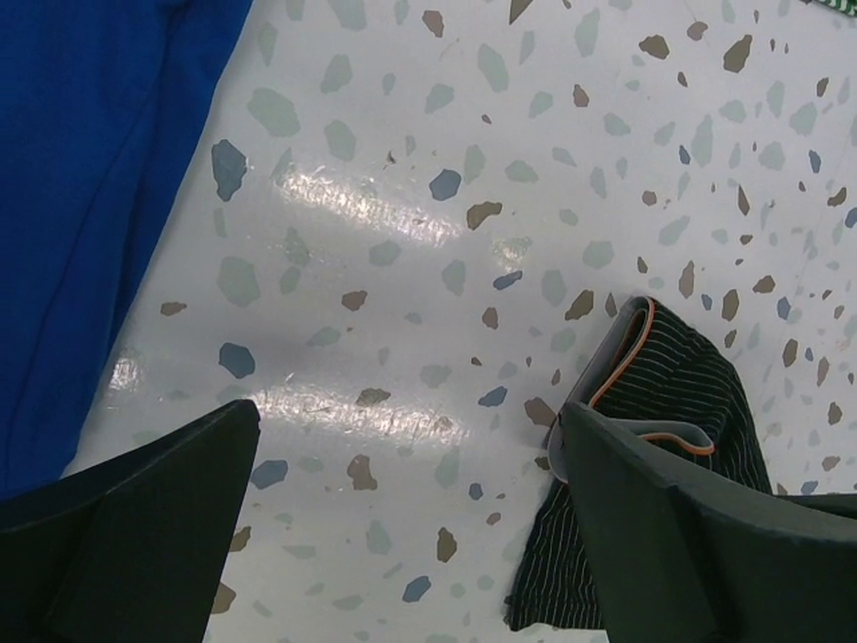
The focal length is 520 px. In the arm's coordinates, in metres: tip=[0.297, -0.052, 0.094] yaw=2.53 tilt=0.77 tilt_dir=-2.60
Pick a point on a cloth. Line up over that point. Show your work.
Cloth: pixel (109, 79)
Going straight down, the gripper lands at: (344, 354)
Offset right in the picture ~ -0.076 m
Offset up in the picture ~ 0.096 m
Picture right, in the arm's axes = (cos(yaw), sin(yaw)) = (cos(2.53), sin(2.53)) = (-0.819, 0.574)
Picture up, in the arm's axes = (-sin(yaw), cos(yaw)) = (-0.574, -0.819)
Move = offset right * picture right + offset up * picture up = -0.076 * (-0.819, 0.574) + 0.096 * (-0.574, -0.819) = (0.007, -0.122) m
New position = tip + move = (0.297, -0.052) + (0.007, -0.122) = (0.304, -0.174) m
Length of the move = sqrt(0.007**2 + (-0.122)**2) = 0.122 m
Lined up before the move (within 0.02 m)? 0.122 >= 0.02, so no
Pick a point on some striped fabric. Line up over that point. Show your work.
Striped fabric: pixel (679, 381)
Going straight down, the gripper lands at: (344, 354)
Offset right in the picture ~ 0.181 m
Offset up in the picture ~ -0.026 m
Picture right, in the arm's axes = (cos(yaw), sin(yaw)) = (cos(2.53), sin(2.53)) = (-0.819, 0.574)
Picture up, in the arm's axes = (-sin(yaw), cos(yaw)) = (-0.574, -0.819)
Move = offset right * picture right + offset up * picture up = 0.181 * (-0.819, 0.574) + (-0.026) * (-0.574, -0.819) = (-0.133, 0.125) m
New position = tip + move = (0.297, -0.052) + (-0.133, 0.125) = (0.164, 0.073) m
Length of the move = sqrt((-0.133)**2 + 0.125**2) = 0.183 m
Lined up before the move (within 0.02 m)? 0.183 >= 0.02, so no
